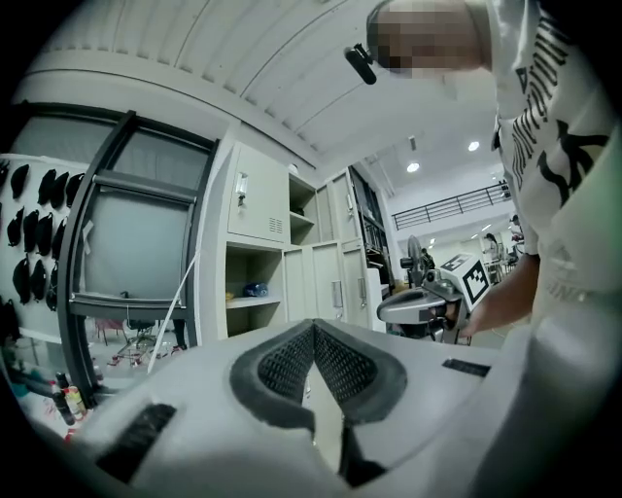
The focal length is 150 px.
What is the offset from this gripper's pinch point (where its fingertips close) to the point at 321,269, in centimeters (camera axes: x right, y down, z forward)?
(3.4, 3.2, 44.5)

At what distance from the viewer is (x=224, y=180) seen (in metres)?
0.511

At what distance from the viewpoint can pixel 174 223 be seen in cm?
87.0

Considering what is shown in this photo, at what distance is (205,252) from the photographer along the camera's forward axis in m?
0.581

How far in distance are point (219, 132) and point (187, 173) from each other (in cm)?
49.4

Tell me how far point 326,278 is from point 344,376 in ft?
1.567

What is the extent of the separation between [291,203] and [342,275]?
0.766 meters

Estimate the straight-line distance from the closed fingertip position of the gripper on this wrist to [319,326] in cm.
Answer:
1.2

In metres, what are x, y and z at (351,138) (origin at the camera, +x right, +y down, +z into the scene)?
(0.512, -1.358, 1.540)

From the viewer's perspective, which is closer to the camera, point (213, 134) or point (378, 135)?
point (213, 134)

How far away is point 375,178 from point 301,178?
531.3cm

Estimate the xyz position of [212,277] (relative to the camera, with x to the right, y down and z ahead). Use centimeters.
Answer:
(-33.2, 10.2, 43.9)

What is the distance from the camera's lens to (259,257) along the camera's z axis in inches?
31.36

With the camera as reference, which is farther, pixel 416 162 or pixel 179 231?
pixel 416 162

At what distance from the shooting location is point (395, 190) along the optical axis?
5.768 metres

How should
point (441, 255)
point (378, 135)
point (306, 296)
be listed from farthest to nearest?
point (441, 255) → point (378, 135) → point (306, 296)

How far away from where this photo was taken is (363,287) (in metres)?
0.653

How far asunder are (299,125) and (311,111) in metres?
0.223

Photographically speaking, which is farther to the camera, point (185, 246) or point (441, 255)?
point (441, 255)

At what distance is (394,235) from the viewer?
539.9cm

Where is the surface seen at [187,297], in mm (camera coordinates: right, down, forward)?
(-827, 333, 787)

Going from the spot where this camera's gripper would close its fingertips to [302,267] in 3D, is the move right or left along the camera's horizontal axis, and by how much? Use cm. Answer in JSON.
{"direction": "left", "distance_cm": 3.8}

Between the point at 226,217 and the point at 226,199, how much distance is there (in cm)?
7.0

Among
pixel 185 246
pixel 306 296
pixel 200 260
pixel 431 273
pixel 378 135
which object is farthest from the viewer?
pixel 378 135

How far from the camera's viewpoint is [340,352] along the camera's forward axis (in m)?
0.074

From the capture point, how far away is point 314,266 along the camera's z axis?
565 mm

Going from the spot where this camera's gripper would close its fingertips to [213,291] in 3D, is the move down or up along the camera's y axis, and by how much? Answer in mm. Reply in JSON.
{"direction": "down", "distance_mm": 90}
